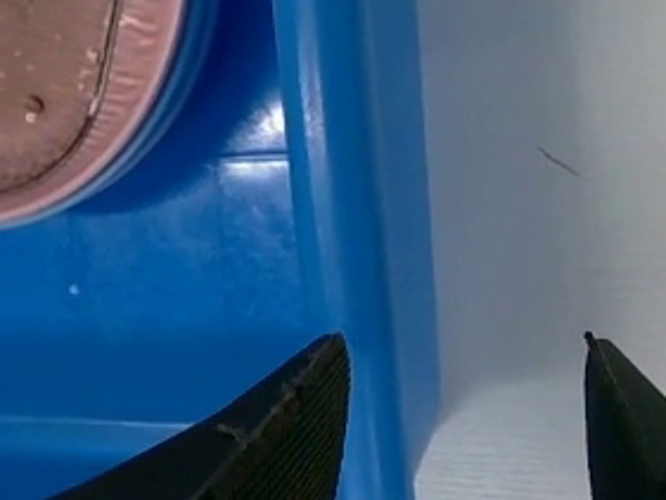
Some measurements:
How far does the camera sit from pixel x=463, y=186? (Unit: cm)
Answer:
Around 34.4 cm.
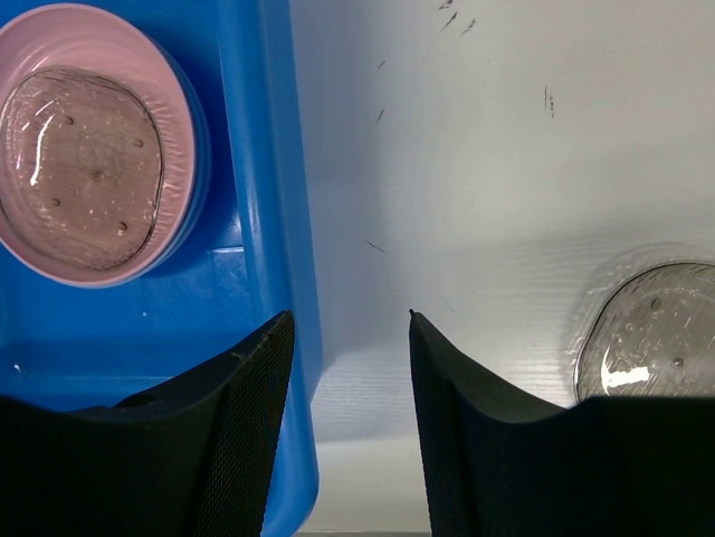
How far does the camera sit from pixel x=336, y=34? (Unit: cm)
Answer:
Around 31.9 cm.
